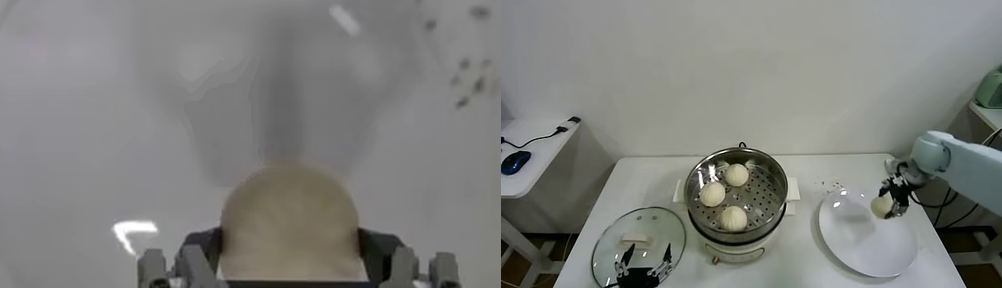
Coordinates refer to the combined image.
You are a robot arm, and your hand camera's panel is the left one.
- distance camera to the plate @ <105, 115>: 29.1 centimetres
- camera-to-surface at <467, 8> distance: 31.2 centimetres
- measured depth of the surface at <261, 77>: 30.0 centimetres
